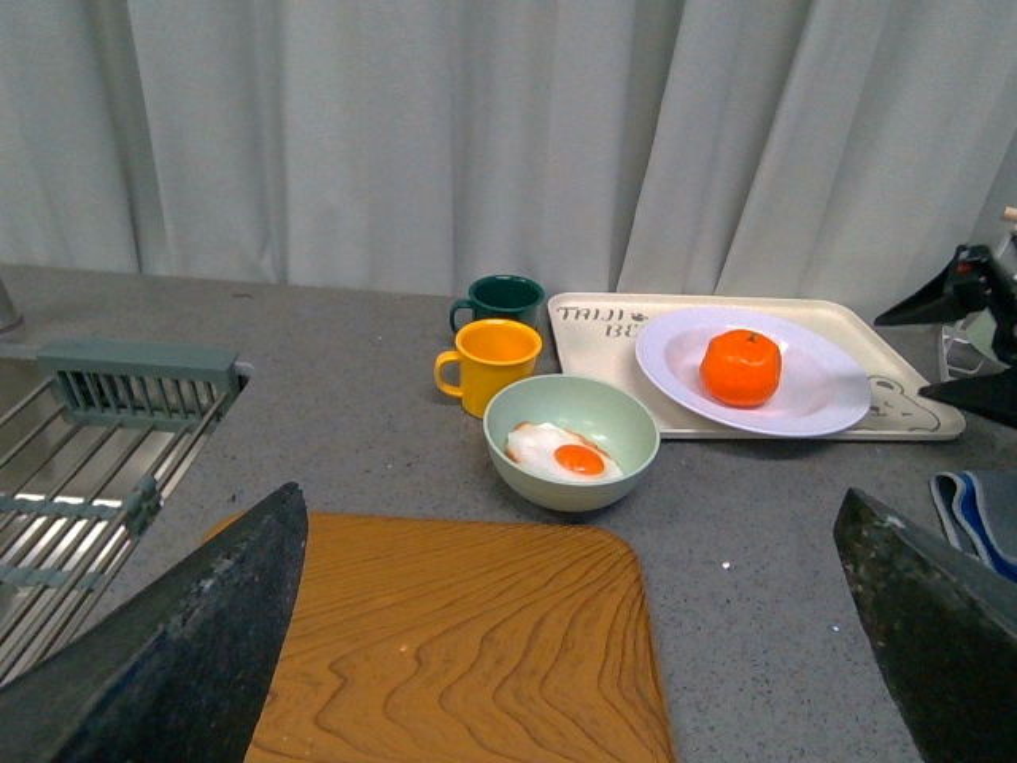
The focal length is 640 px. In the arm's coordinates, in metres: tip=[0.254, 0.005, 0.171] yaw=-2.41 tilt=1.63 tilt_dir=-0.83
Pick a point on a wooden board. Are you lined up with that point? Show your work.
Wooden board: pixel (461, 636)
Going straight down, the gripper lands: below the picture
Gap right in the picture ~ -0.031 m
Gap up in the picture ~ 0.185 m
Picture right, in the arm's axes = (cos(yaw), sin(yaw)) = (cos(-2.41), sin(-2.41)) = (-0.744, -0.668)
Picture up, in the arm's axes = (-sin(yaw), cos(yaw)) = (0.668, -0.744)
Move = gap right * picture right + gap up * picture up = -0.031 * (-0.744, -0.668) + 0.185 * (0.668, -0.744) = (0.147, -0.117) m
New position = tip + move = (0.254, 0.005) + (0.147, -0.117) = (0.401, -0.112) m
Length of the move = sqrt(0.147**2 + (-0.117)**2) = 0.188 m
Lined up (within 0.02 m)? 0.188 >= 0.02, so no
